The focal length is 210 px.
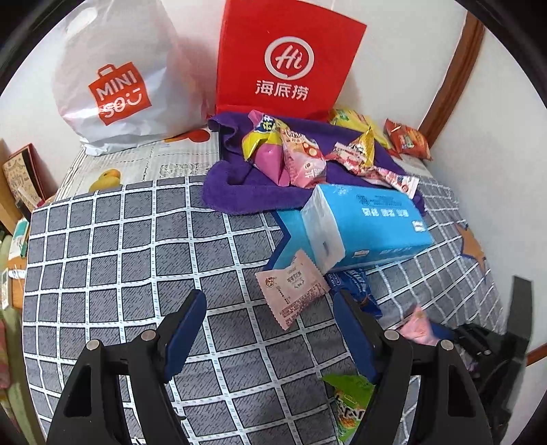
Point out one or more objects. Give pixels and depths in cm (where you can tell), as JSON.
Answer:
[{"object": "white Miniso bag", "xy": [116, 86]}, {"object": "pale pink packet", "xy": [291, 288], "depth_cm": 18.1}, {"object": "purple towel", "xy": [239, 185]}, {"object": "red paper bag", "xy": [284, 65], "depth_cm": 26.3}]

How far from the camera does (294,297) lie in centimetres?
17.7

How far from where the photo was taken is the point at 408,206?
0.23m

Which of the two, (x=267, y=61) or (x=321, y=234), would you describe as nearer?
(x=321, y=234)

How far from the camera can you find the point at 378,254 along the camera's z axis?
0.639 feet

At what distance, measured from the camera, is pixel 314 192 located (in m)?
0.23

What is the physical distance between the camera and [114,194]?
0.21 m

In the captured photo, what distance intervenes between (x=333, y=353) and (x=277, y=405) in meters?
0.07

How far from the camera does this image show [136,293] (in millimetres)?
167

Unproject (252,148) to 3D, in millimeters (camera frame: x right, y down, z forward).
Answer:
(-21, -114, 250)

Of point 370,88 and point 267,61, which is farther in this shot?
point 370,88

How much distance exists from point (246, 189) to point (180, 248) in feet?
0.30

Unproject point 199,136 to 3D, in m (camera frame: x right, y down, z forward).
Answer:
(-0.123, -0.178, 0.325)

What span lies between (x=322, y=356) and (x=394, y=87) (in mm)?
672

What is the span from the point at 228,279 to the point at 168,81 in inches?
11.24

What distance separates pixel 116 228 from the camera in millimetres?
195

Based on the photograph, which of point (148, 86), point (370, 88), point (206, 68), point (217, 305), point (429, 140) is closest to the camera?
point (217, 305)

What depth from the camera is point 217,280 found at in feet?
0.64
